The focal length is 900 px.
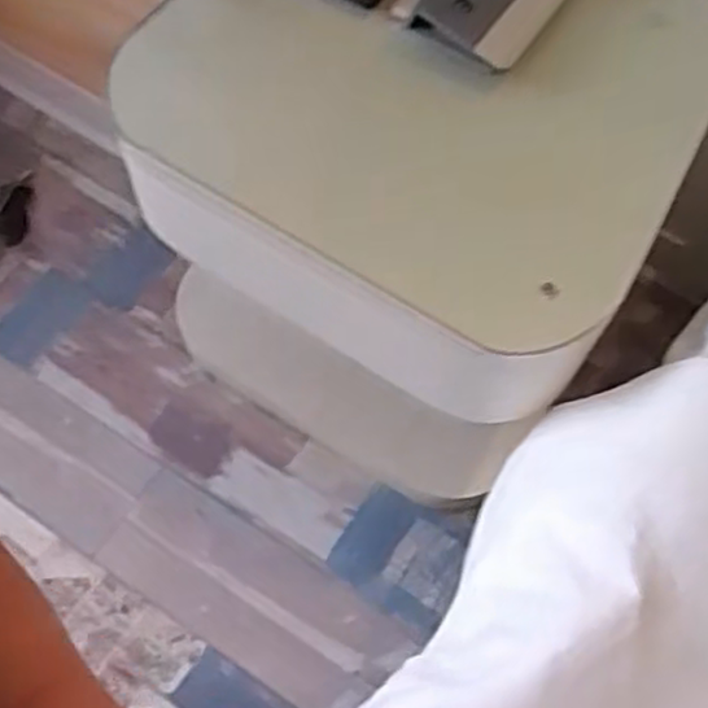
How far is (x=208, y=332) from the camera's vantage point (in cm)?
142.1

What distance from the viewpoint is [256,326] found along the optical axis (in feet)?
4.49

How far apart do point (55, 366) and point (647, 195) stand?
37.62 inches

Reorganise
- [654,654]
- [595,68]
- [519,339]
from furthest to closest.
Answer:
[595,68] → [519,339] → [654,654]

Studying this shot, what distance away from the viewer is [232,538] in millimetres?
1313

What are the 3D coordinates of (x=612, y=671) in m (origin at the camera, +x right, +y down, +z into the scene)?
(0.194, 0.239, 0.681)

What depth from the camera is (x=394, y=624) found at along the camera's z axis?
1255 millimetres

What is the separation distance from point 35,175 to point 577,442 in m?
1.12

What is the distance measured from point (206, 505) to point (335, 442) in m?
0.21

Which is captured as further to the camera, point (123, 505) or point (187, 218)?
point (123, 505)

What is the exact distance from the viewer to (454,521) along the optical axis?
4.329ft

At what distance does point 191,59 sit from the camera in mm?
1002

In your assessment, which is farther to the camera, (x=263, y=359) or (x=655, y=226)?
(x=263, y=359)

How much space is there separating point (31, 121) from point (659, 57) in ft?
3.81

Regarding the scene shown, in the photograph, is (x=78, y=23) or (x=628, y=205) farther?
(x=78, y=23)

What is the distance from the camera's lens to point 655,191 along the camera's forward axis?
903mm

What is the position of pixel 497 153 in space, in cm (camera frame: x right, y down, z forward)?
(14.4, -20.2, 92.6)

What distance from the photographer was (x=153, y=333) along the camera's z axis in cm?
145.7

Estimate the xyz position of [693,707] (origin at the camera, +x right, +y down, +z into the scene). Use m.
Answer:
(0.250, 0.262, 0.671)

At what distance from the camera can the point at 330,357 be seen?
4.303 ft

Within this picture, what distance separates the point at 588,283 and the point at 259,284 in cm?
34.4

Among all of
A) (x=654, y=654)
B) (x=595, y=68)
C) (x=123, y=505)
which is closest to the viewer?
(x=654, y=654)

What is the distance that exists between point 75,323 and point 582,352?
2.957 feet
